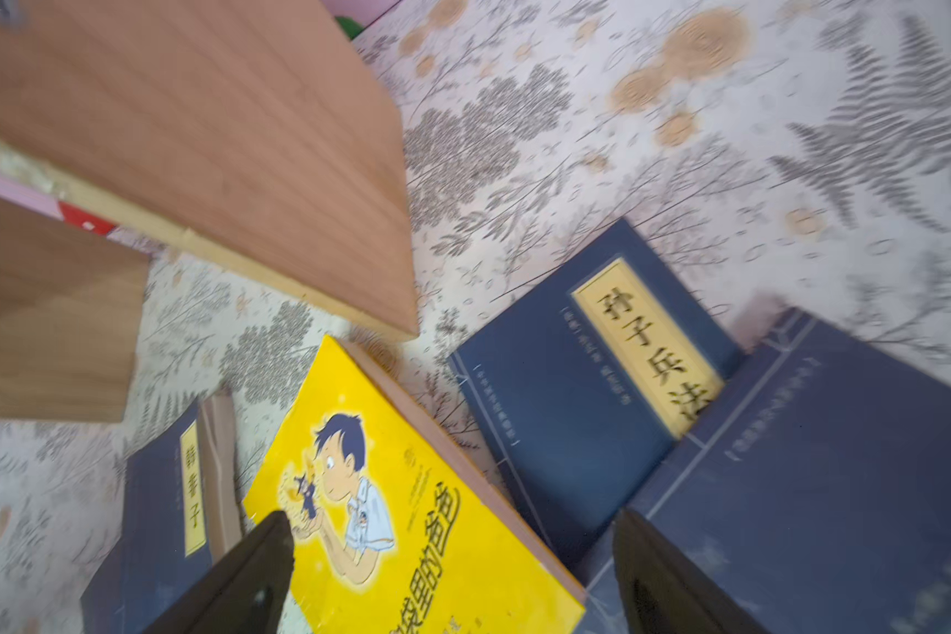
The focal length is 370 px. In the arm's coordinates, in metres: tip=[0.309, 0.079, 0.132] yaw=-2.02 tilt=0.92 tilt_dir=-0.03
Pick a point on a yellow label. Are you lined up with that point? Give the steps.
Yellow label: pixel (669, 370)
Where the gripper would land if it went straight down: (551, 499)
Offset right in the picture ≈ 0.062 m
Offset up in the picture ≈ 0.055 m
Picture right, in the arm's axes = (cos(yaw), sin(yaw)) = (cos(-2.02), sin(-2.02)) = (-0.434, -0.901)
Picture up, in the arm's axes = (-sin(yaw), cos(yaw)) = (0.901, -0.434)
Move = offset right × picture right + offset up × picture up = 0.062 × (-0.434, -0.901) + 0.055 × (0.901, -0.434) = (0.023, -0.080) m
Goal = tip + move = (0.309, 0.079) + (0.023, -0.080) = (0.332, -0.001) m
Length of the move = √(0.023² + (-0.080)²) = 0.083 m
Lined up (within 0.02 m)? 0.083 ≥ 0.02, so no
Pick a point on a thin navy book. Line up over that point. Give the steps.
Thin navy book: pixel (819, 493)
Where the gripper would land if it went straight down: (551, 499)
Offset right in the picture ≈ 0.102 m
Offset up in the picture ≈ 0.006 m
Picture right, in the arm's axes = (cos(yaw), sin(yaw)) = (cos(-2.02), sin(-2.02)) = (-0.434, -0.901)
Picture up, in the arm's axes = (-sin(yaw), cos(yaw)) = (0.901, -0.434)
Move = offset right × picture right + offset up × picture up = 0.102 × (-0.434, -0.901) + 0.006 × (0.901, -0.434) = (-0.039, -0.095) m
Goal = tip + move = (0.309, 0.079) + (-0.039, -0.095) = (0.270, -0.016) m
Length of the move = √((-0.039)² + (-0.095)²) = 0.103 m
Lined up to begin with (within 0.02 m)? 0.103 ≥ 0.02, so no
